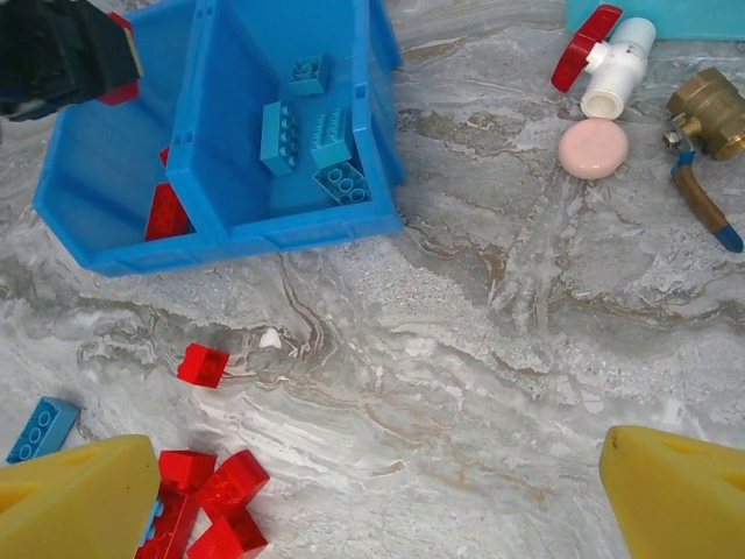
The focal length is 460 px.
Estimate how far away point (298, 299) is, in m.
0.40
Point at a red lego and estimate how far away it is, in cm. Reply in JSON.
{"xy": [236, 482], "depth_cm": 34.3}
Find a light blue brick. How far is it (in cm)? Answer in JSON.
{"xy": [311, 70], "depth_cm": 45.6}
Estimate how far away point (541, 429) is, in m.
0.31
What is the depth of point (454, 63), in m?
0.43
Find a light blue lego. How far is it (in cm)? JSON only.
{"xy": [281, 122], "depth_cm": 43.3}
